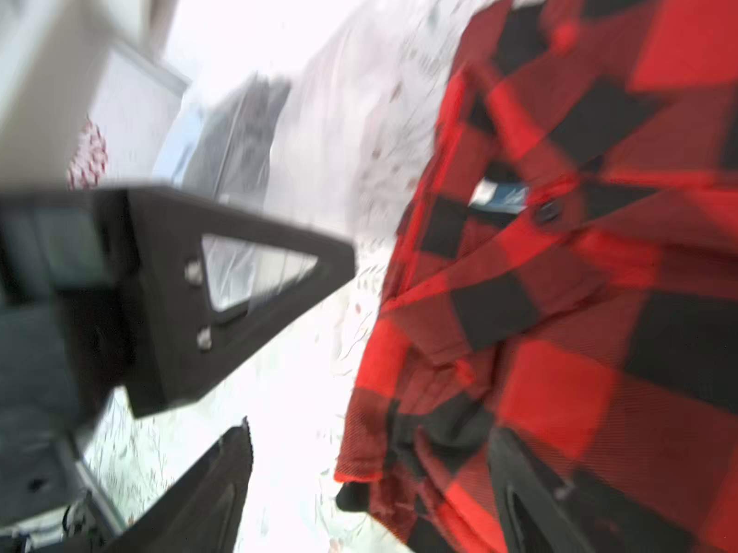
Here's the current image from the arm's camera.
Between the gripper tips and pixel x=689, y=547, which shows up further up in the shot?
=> the gripper tips
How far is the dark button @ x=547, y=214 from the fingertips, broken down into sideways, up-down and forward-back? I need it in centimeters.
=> 9.1 centimetres right, then 4.1 centimetres up, then 9.4 centimetres forward
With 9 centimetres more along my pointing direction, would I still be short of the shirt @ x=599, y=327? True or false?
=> false
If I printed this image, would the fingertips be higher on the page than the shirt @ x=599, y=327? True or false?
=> false
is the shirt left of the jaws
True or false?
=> false
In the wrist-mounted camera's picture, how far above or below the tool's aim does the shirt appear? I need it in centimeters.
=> 0.8 centimetres up
